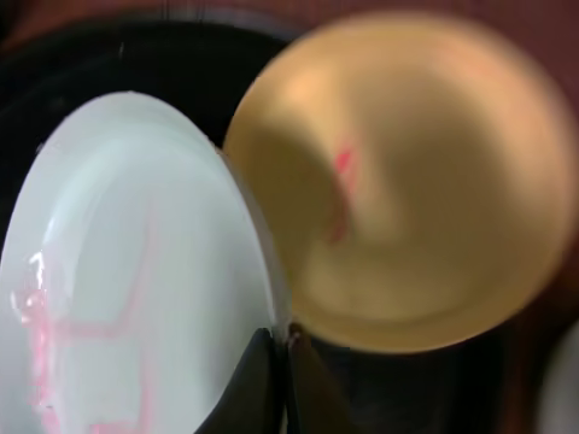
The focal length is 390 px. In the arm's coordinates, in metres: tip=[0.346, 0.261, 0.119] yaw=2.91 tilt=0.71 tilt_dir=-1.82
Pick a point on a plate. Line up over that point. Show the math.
Plate: at (129, 303)
Going straight down, the gripper lands at: (267, 343)
Gap right in the image ≈ -0.042 m
Gap up in the image ≈ 0.015 m
Image right, in the arm's axes = (cos(yaw), sin(yaw)) = (cos(2.91), sin(2.91)) = (-0.973, 0.230)
Image up, in the arm's axes = (-sin(yaw), cos(yaw)) = (-0.230, -0.973)
Move = gap right × image right + gap up × image up = -0.042 × (-0.973, 0.230) + 0.015 × (-0.230, -0.973) = (0.037, -0.024) m
Goal = tip + move = (0.346, 0.261) + (0.037, -0.024) = (0.383, 0.237) m
Distance to move = √(0.037² + (-0.024)²) = 0.044 m
Lined up before moving (within 0.02 m)? 0.044 ≥ 0.02, so no
